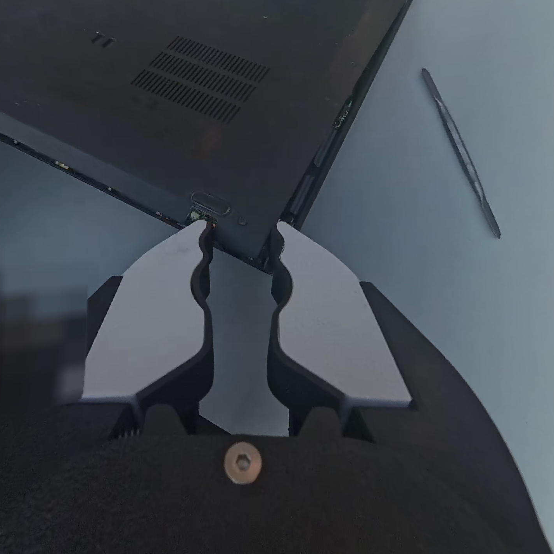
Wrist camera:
How far is the point at (470, 33) located from the point at (275, 351)? Use cm. Just the number.
25.4
From where the camera is, is the point at (323, 308) the more distant one compared to the point at (470, 33)?
no
Can you tell how far the point at (275, 351) is from the camera? Use cm. Just the number.
7.5
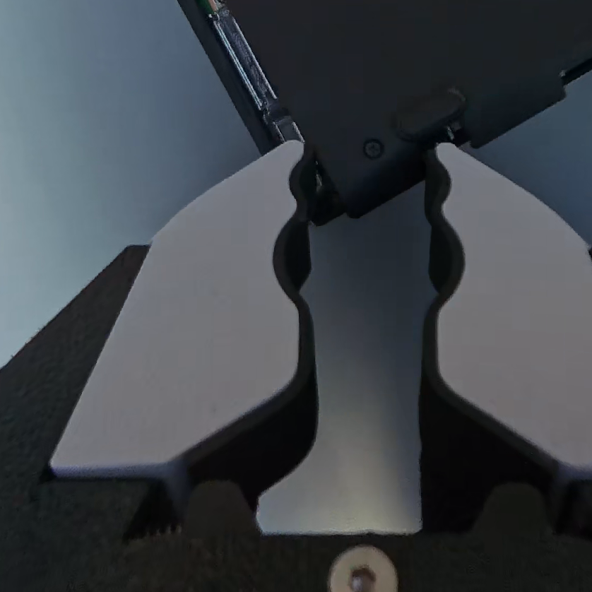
How far is the point at (415, 196) located from the point at (540, 16)? Use cm. Just the number.
7.4
From where the camera is, is the point at (173, 130) the more distant one compared to the point at (365, 383)?
no
Can you tell how far the point at (415, 196) is from the camera? Use cm. Just the number.
18.8
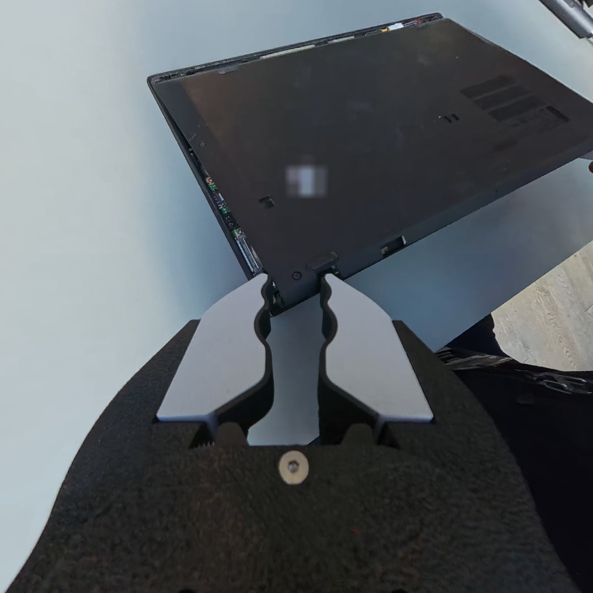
How far is the point at (562, 366) located from the point at (235, 300)? Use cm. Just the number.
185.4
From where the camera is, is the point at (235, 300) the more distant one compared to the point at (559, 475)?
no
Can you tell how far the point at (264, 37) is from the camera? Use cm. Just the number.
23.2
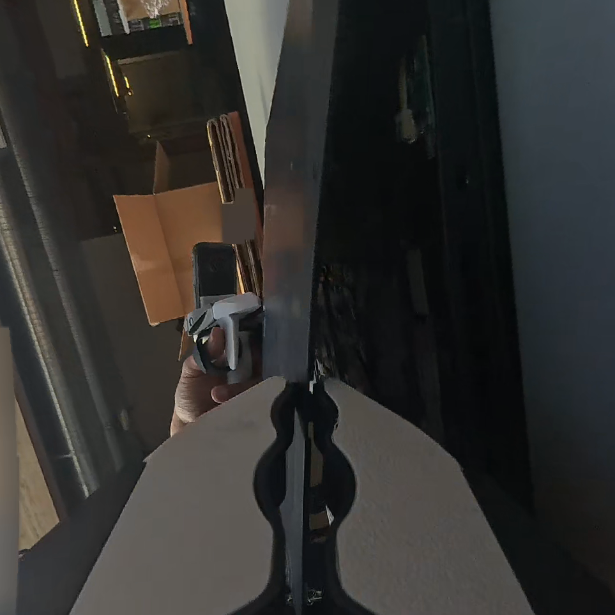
How far is the point at (273, 614) located from the point at (293, 136)? Use cm. Just the number.
14.4
From where the camera is, is the point at (389, 166) the more distant one compared to the point at (304, 523)?
yes
Can you tell how far the point at (293, 136) is from the camera? Use cm. Just the number.
17.4
